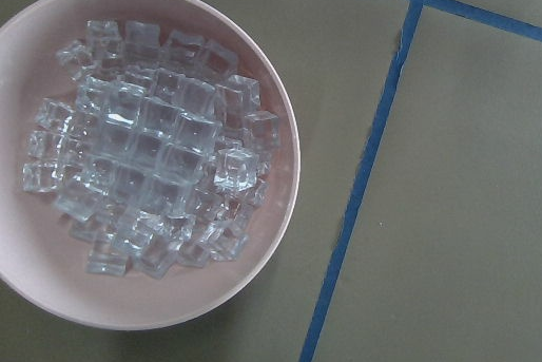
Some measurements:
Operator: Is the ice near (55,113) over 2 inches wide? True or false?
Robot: false
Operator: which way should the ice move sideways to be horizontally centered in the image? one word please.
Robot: right
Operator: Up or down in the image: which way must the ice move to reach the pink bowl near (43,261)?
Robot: down
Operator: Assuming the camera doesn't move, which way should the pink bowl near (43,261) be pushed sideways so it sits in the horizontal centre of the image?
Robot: right
